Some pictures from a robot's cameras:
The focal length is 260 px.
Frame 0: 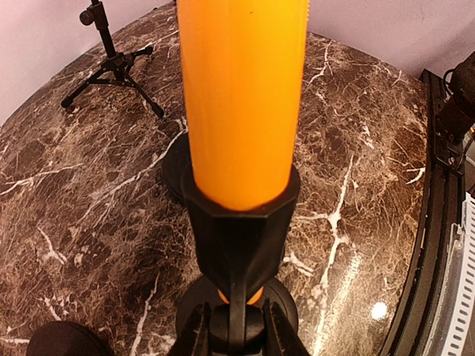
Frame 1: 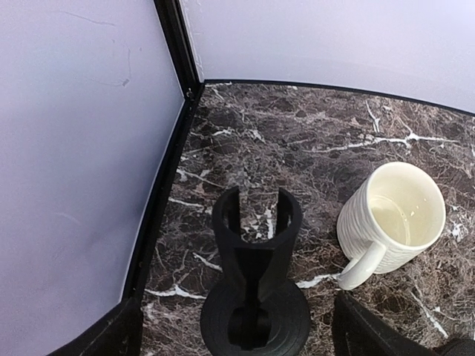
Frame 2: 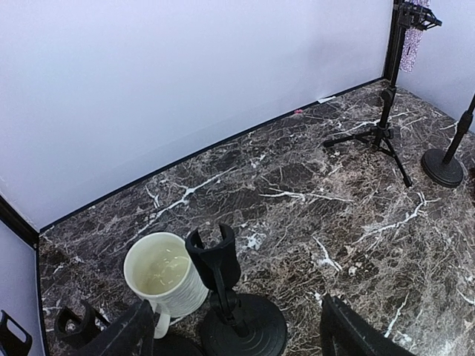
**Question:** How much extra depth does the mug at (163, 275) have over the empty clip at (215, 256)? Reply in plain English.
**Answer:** The additional distance from the camera to the mug at (163, 275), beyond the empty clip at (215, 256), is 0.171 m.

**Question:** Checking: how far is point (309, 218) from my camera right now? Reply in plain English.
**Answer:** Point (309, 218) sits 0.404 m from the camera.

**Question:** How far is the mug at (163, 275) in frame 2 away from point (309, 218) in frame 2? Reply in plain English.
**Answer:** The distance from the mug at (163, 275) in frame 2 to point (309, 218) in frame 2 is 0.249 m.

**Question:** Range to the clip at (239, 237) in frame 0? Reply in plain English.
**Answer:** The scene depth at the clip at (239, 237) in frame 0 is 0.072 m.

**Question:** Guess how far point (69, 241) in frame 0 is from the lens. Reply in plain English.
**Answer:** The camera's distance to point (69, 241) in frame 0 comes out to 0.250 m.

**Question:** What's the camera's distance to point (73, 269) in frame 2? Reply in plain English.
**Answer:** Seen from the camera, point (73, 269) in frame 2 lies at a depth of 0.383 m.

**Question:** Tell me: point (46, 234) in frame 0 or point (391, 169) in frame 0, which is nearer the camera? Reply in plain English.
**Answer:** Looking at point (46, 234) in frame 0 and point (391, 169) in frame 0, the camera sits closer to point (46, 234) in frame 0.

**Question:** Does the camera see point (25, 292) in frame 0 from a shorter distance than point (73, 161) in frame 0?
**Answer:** Yes

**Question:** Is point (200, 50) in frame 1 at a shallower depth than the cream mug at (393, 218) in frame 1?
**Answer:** No

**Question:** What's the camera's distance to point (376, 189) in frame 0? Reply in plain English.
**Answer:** Looking through the camera, point (376, 189) in frame 0 is about 0.285 m away.

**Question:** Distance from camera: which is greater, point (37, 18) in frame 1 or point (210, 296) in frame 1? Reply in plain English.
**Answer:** For point (37, 18) in frame 1 versus point (210, 296) in frame 1, the deeper object is point (210, 296) in frame 1.

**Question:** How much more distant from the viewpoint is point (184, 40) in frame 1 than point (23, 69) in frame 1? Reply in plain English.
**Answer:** From the camera, point (184, 40) in frame 1 is more distant than point (23, 69) in frame 1 by 0.244 m.

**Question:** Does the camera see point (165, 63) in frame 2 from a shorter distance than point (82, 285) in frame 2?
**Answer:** No

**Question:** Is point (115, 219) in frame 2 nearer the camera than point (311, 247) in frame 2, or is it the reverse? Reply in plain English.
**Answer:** Of point (115, 219) in frame 2 and point (311, 247) in frame 2, the shallower in depth is point (311, 247) in frame 2.

